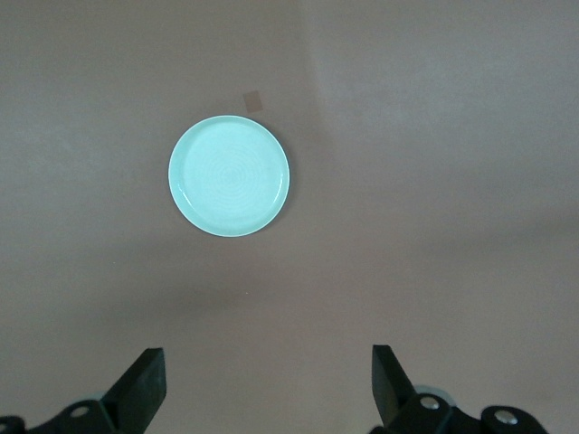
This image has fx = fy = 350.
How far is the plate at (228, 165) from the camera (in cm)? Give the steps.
Real size: about 18.6 cm
Opposite edges: (168, 176), (289, 176)
Size in pixels = 289 - 168 = 121 px
Depth = focal length * real size / size in pixels = 350 * 18.6 / 121 = 53.8 cm
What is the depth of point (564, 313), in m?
0.585
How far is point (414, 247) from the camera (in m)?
0.567
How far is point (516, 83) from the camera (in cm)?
52.6
